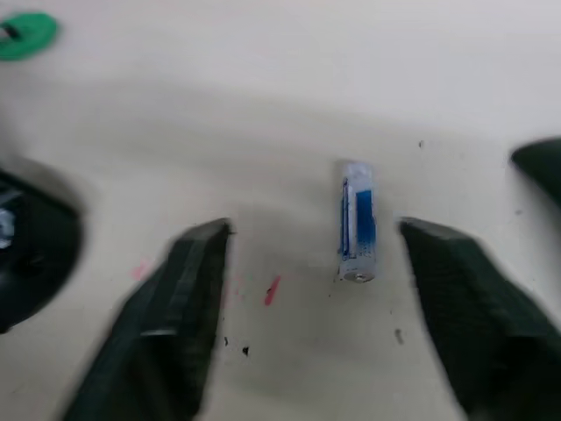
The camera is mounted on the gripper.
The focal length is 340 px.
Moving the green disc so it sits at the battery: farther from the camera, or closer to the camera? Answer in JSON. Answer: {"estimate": "closer"}
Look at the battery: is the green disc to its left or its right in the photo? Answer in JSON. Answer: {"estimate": "left"}
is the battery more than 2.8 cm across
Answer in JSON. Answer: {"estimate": false}
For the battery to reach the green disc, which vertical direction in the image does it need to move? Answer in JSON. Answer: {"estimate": "up"}
